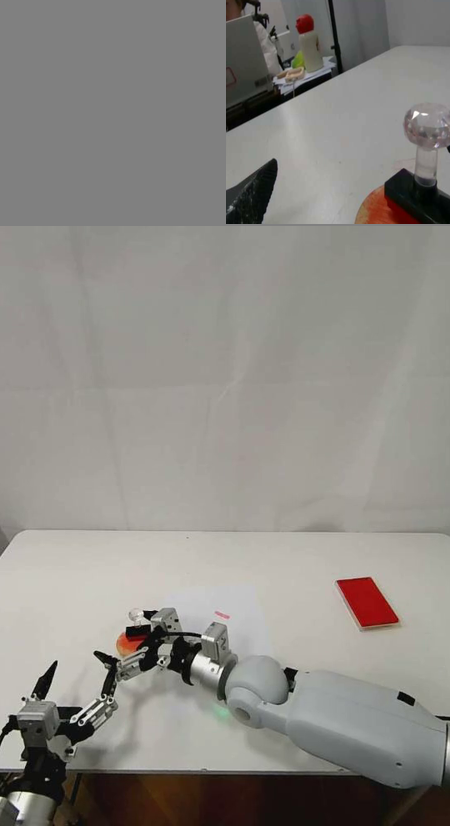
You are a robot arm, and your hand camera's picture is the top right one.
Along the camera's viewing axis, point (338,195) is 16.7 cm out.
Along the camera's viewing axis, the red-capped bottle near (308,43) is 71.8 cm out.
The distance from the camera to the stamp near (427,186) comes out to 10.0 cm.
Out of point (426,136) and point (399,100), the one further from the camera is point (399,100).
